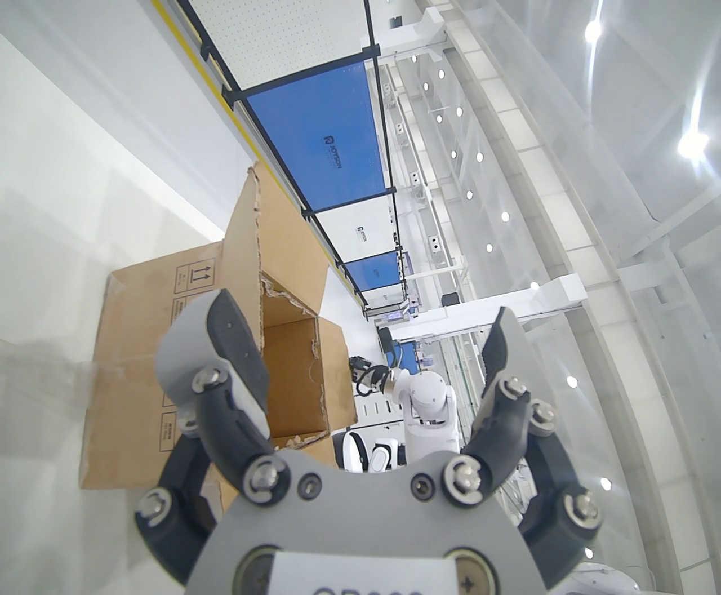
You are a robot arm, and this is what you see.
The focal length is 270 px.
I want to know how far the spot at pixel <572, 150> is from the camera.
5.69 meters

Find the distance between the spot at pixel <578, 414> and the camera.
5.90 meters

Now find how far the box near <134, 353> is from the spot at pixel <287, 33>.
2.21 meters

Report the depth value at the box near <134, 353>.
0.27 meters

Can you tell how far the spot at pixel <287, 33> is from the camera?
1.61 meters

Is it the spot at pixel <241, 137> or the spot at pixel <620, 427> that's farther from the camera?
the spot at pixel <620, 427>

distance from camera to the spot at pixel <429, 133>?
7.78 meters

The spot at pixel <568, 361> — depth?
6.26 meters

